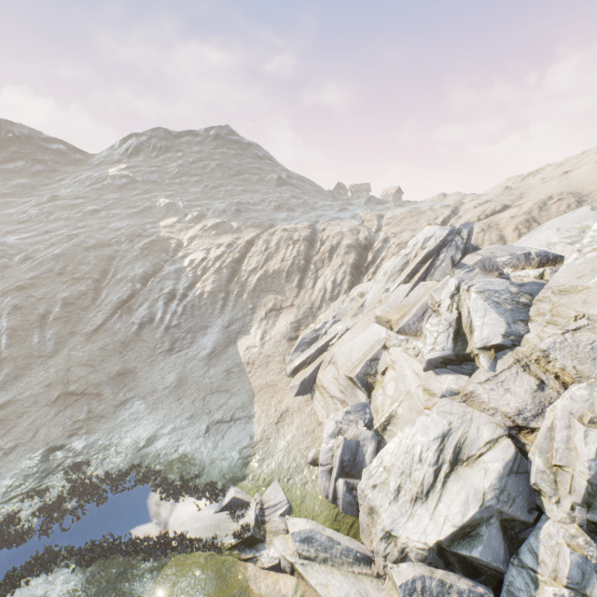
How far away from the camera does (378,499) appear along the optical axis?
11625 mm

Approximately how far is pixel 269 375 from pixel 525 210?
104 feet

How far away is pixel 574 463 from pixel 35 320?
4071 cm

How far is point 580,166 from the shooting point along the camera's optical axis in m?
41.9

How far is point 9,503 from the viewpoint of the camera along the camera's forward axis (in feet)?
53.2

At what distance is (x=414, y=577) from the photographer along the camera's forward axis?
8.53 metres

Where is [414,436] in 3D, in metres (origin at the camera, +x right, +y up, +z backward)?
(4.93, -5.84, -12.66)

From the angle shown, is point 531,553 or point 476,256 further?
point 476,256

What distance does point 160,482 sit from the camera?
54.0ft

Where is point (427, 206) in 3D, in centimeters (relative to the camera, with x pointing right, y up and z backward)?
(2099, 1493, -4850)

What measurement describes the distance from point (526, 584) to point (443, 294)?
1166cm

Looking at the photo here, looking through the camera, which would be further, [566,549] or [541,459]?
[541,459]

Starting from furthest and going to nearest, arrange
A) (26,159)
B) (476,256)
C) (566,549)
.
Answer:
(26,159), (476,256), (566,549)

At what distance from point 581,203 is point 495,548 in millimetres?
34135

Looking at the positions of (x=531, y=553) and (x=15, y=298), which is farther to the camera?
(x=15, y=298)

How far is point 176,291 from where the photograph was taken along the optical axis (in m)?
35.4

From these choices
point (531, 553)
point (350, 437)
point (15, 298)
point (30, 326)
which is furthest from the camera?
point (15, 298)

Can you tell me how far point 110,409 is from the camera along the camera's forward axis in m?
22.4

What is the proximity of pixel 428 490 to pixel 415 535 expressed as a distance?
4.98 ft

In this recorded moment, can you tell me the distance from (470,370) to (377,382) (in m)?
5.19

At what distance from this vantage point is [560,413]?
927 centimetres

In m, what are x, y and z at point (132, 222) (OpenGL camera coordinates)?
(-29.83, 13.70, -53.78)

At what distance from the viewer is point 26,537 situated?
1439cm
